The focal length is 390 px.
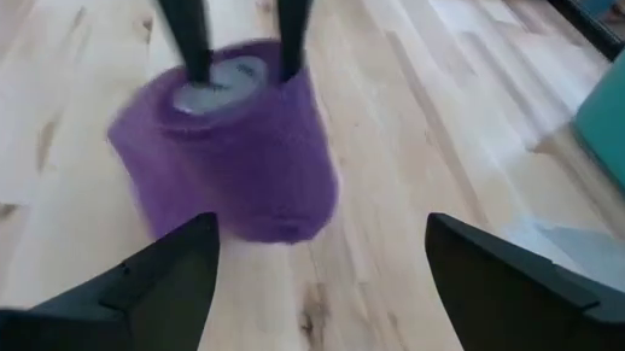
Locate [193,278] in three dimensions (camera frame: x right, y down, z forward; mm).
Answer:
(-25, 21, 81)

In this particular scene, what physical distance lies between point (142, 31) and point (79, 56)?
55 mm

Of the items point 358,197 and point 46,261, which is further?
point 358,197

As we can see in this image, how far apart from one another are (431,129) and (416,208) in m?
0.09

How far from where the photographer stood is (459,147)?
31.1 centimetres

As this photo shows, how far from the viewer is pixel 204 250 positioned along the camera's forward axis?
8.7cm

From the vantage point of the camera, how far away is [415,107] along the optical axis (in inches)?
12.96

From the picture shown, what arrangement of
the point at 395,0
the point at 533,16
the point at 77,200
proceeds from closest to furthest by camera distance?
the point at 77,200, the point at 395,0, the point at 533,16

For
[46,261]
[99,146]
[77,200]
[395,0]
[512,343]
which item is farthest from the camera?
[395,0]

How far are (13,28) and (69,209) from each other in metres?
0.16

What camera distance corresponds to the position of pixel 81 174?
206 millimetres

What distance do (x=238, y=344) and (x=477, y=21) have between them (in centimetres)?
46.0

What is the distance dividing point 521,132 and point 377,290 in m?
0.22

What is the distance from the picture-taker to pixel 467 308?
0.293 ft

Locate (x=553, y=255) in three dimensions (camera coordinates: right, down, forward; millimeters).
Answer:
(158, 52, 266)

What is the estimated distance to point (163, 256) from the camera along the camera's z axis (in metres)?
0.07

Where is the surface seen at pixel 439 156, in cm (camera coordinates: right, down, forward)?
(9.5, -1.5, 29.8)

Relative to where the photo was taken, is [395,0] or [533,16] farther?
[533,16]

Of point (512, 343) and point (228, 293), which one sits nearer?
point (512, 343)

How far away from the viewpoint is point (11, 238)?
17.5cm

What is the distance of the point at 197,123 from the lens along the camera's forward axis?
99 mm

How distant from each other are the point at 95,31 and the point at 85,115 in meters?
0.09

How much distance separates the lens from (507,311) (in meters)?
0.08
